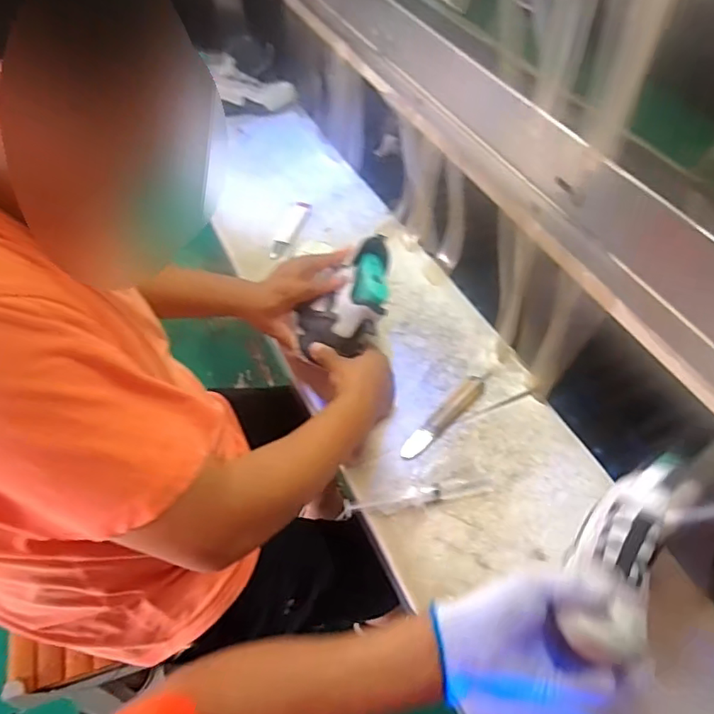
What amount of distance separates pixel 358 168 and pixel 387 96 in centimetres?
26.3

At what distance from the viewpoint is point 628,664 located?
38.4 cm

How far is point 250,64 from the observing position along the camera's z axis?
1503 mm

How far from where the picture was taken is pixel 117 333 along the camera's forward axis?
556 mm

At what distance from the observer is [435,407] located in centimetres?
77.0

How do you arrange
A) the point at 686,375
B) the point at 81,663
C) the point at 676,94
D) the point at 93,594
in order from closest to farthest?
the point at 686,375 < the point at 676,94 < the point at 93,594 < the point at 81,663

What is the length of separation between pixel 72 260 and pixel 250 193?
626 millimetres

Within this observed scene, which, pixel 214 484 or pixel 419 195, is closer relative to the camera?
pixel 214 484

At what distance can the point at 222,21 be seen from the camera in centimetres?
151.8

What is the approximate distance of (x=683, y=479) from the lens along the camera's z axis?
17.45 inches

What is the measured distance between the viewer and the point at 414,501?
0.647 m

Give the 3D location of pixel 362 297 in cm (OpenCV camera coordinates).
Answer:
(1.5, -6.9, 76.5)

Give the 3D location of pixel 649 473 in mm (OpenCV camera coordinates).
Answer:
(277, 111, 478)

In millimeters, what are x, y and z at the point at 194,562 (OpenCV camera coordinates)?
(-146, 196, 527)

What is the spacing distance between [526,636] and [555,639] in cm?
2.3

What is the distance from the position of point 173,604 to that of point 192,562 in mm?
249

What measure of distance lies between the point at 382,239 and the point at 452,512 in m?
0.395

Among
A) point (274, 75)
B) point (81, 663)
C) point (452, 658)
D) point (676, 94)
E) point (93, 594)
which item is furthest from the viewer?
point (274, 75)

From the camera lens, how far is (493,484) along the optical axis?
0.668m

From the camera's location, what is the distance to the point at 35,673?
2.607 feet

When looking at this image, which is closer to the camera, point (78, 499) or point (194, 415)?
point (78, 499)

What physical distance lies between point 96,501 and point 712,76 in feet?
2.139

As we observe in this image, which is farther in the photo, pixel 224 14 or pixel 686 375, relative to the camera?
pixel 224 14
